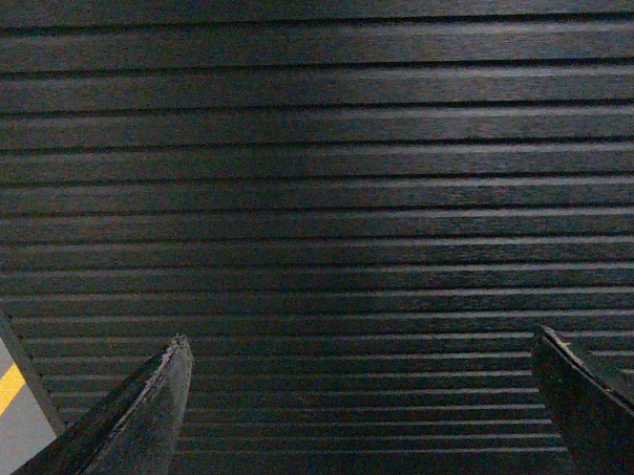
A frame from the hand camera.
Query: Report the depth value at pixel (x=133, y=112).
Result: 260 millimeters.
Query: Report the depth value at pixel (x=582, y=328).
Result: 324 millimeters.
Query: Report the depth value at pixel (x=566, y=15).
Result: 235 millimeters.
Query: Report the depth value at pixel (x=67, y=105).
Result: 258 millimeters.
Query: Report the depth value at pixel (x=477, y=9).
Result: 229 millimeters.
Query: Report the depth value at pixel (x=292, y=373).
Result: 357 millimeters.
